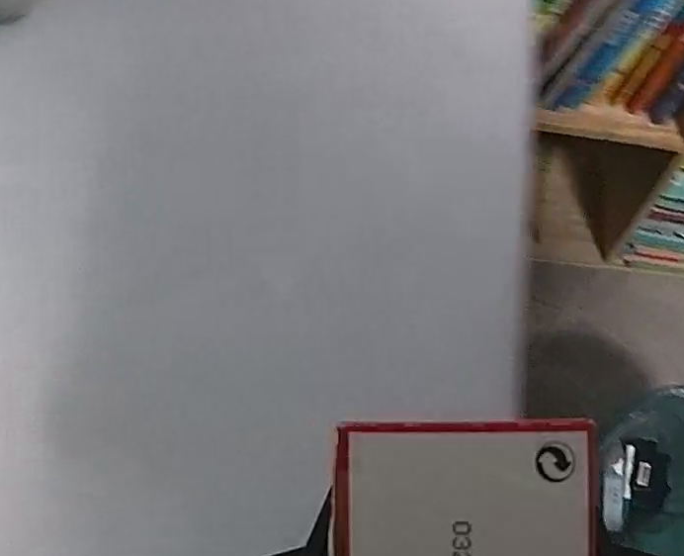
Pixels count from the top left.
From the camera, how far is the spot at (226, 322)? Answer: About 7 inches.
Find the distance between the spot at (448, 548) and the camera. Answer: About 3 inches.
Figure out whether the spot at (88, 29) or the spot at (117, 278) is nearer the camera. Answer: The spot at (117, 278).
